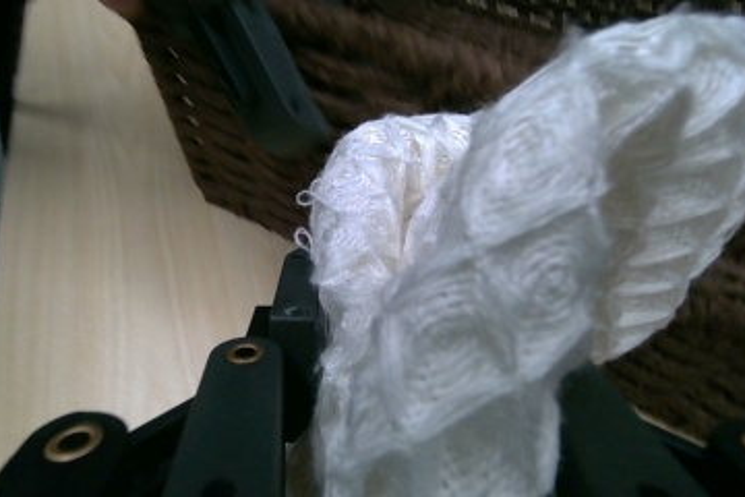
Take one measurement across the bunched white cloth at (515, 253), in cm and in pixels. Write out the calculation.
Physical size ~ 6.5 cm
Opposite edges: (311, 253), (719, 253)
Apparent size = 719 - 311 = 408 px
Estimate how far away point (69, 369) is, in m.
0.18
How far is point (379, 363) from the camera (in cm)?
6.1
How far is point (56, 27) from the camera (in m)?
0.34
